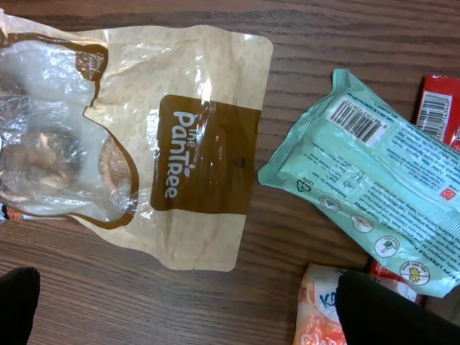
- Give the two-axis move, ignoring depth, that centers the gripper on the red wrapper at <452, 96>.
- Right: 15.2 cm; up: 3.7 cm
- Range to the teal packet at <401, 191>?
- Around 16.6 cm
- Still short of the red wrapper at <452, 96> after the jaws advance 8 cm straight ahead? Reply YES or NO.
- YES
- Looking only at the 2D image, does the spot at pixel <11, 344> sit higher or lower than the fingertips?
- Lower
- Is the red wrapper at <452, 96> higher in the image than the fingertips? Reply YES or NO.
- YES
